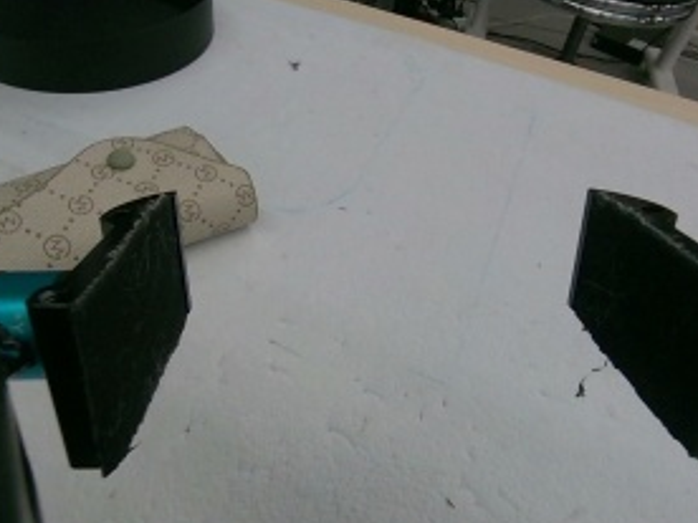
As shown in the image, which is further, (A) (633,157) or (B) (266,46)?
(B) (266,46)

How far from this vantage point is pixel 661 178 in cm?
31.0

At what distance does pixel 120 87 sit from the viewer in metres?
0.300

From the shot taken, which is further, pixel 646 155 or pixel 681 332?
pixel 646 155

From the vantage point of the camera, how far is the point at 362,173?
0.279 m

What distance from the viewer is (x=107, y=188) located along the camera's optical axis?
0.672ft

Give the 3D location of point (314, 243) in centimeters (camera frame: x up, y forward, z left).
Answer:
(0.8, 24.1, 1.5)

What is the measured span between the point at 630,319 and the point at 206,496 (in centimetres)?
13.0

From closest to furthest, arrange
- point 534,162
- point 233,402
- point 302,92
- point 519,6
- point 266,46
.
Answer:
1. point 233,402
2. point 534,162
3. point 302,92
4. point 266,46
5. point 519,6

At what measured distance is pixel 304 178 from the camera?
0.887 feet

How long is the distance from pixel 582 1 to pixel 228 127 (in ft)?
2.656

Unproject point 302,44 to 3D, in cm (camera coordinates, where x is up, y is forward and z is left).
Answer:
(14.6, 36.5, 3.1)

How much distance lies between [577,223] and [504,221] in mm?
38

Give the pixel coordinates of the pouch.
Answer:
(97, 210)

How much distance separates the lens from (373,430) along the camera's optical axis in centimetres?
18.6

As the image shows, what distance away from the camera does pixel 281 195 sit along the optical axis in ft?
0.852

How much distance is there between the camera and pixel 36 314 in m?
0.069
